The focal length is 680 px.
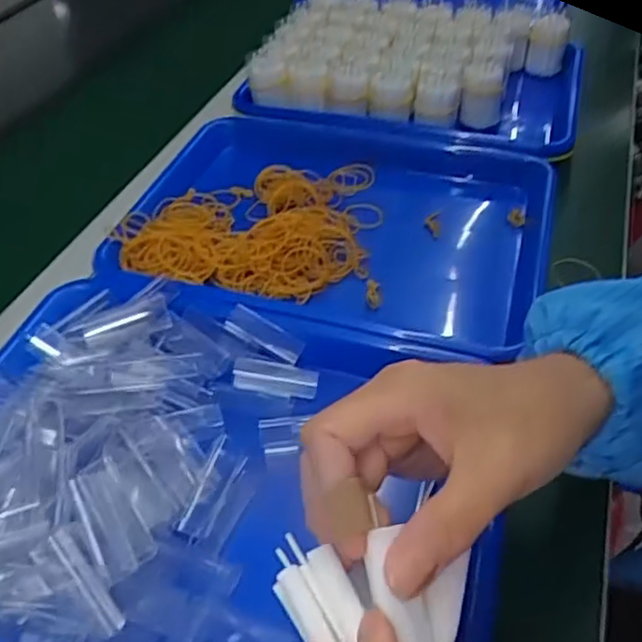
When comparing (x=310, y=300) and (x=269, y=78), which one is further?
(x=269, y=78)

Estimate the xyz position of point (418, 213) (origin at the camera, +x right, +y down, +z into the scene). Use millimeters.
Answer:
(83, -92, 575)

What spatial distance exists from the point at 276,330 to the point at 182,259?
10.8 centimetres

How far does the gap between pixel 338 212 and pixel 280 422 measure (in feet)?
0.773

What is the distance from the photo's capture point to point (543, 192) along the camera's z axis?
0.568 meters

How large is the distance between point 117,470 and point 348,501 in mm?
161

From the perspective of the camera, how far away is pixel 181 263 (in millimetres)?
505

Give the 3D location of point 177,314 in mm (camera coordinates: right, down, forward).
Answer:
(-95, -4, 447)

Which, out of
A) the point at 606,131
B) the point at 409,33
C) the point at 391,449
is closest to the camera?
the point at 391,449

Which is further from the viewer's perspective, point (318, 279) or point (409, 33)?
point (409, 33)

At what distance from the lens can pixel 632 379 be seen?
0.291 meters

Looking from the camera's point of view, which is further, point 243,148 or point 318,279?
point 243,148

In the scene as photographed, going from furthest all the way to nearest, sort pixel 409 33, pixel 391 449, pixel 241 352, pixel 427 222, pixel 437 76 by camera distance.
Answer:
pixel 409 33, pixel 437 76, pixel 427 222, pixel 241 352, pixel 391 449

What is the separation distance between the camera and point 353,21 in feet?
2.375

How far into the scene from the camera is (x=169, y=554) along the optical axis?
350 mm

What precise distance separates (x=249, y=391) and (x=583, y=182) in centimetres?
57.5

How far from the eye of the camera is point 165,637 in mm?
324

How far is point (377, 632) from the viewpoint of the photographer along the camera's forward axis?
0.233 meters

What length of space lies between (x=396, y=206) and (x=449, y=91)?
0.124 m

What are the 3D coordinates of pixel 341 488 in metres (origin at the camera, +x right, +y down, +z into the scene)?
(0.008, 0.063, 0.255)

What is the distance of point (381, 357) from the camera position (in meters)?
0.449

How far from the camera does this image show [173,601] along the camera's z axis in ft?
1.107

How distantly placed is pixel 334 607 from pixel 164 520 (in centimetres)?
13.4
